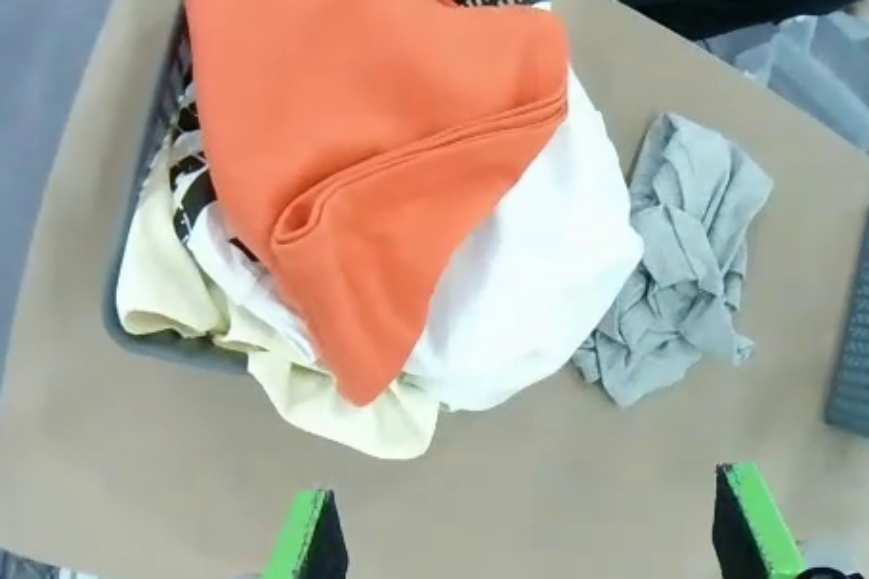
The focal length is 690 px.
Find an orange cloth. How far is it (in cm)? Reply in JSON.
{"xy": [375, 111], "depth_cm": 33.5}
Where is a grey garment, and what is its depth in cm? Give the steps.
Pixel: (701, 192)
Edges: (650, 391), (730, 143)
Size in pixels = √((730 − 650)² + (391 − 143)²) = 261 px
Real size ≈ 24.2 cm
Depth = focal length × real size / size in pixels = 690 × 24.2 / 261 = 64.0 cm
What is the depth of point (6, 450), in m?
0.414
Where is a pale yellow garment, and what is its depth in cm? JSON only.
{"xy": [163, 293], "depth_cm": 33.4}
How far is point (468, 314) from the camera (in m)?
0.391
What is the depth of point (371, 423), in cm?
38.8
